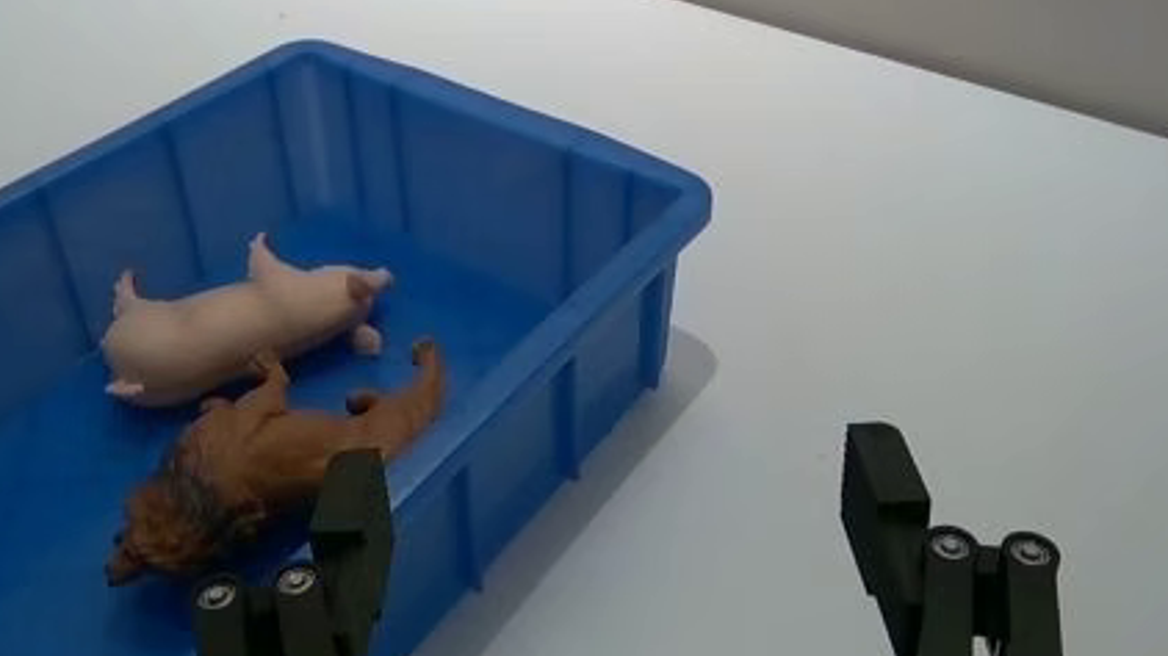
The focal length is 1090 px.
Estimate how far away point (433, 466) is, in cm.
24.2
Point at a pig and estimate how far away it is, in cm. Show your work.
Position in the image: (186, 347)
Endpoints: (104, 347), (389, 275)
Span in pixels = √((389 − 104)² + (347 − 275)²) = 294 px
Actual span ≈ 9.0 cm
Depth = focal length × actual span / span in pixels = 1090 × 9.0 / 294 = 33.4 cm
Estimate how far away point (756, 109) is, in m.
0.52
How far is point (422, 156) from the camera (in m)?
0.39
